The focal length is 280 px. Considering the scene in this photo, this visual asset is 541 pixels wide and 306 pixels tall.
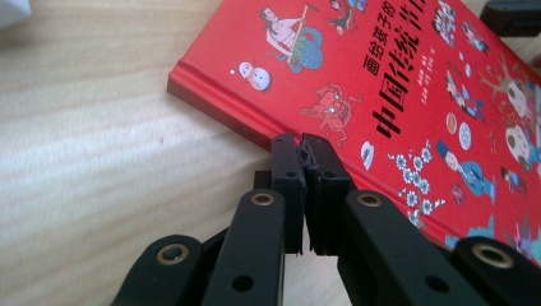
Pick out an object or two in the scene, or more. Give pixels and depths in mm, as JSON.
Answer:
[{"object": "red book", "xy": [408, 82], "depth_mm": 140}]

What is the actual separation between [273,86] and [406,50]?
0.09m

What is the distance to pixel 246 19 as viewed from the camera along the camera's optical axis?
0.326ft

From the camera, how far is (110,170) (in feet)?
0.29

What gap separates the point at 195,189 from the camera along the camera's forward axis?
9.7cm

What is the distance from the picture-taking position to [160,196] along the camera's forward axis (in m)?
0.09

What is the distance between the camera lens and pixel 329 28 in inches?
4.68

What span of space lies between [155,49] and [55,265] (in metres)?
0.08

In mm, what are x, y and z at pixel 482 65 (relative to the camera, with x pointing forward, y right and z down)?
(184, 144, -58)

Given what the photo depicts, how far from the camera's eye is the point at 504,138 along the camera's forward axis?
0.18 meters

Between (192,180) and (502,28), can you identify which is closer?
(192,180)

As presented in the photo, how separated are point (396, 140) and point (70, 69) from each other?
126mm

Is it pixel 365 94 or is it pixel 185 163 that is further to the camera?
pixel 365 94

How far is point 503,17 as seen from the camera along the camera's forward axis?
0.663ft

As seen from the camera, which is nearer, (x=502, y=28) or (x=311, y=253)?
(x=311, y=253)

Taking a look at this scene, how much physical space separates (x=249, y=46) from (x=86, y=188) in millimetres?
70

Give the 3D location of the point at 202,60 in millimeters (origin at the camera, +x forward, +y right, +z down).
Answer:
(89, -22, -30)

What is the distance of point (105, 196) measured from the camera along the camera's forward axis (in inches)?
3.36
